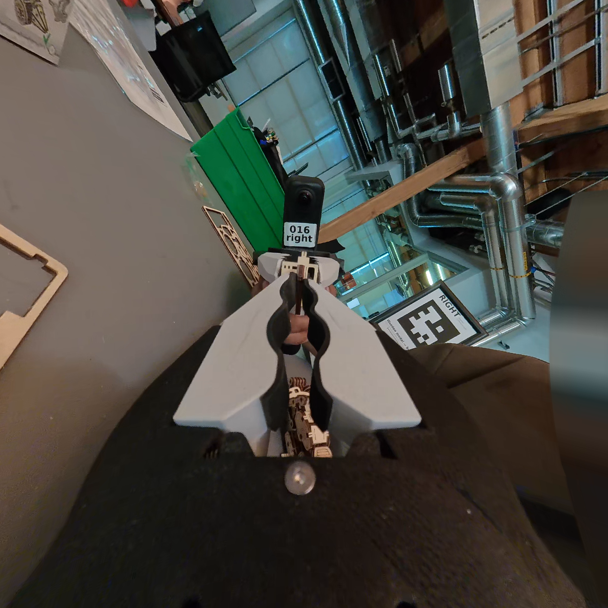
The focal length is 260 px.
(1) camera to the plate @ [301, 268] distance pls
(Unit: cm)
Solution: Close to 15.5 centimetres.
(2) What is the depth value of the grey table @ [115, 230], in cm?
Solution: Estimated at 15.8 centimetres.
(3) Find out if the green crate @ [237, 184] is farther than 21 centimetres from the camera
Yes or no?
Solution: yes
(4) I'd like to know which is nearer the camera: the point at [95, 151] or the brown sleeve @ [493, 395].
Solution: The point at [95, 151] sits closer.
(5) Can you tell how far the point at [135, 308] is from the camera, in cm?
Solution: Close to 14.1 centimetres.
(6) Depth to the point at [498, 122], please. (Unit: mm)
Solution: About 2168 millimetres from the camera.
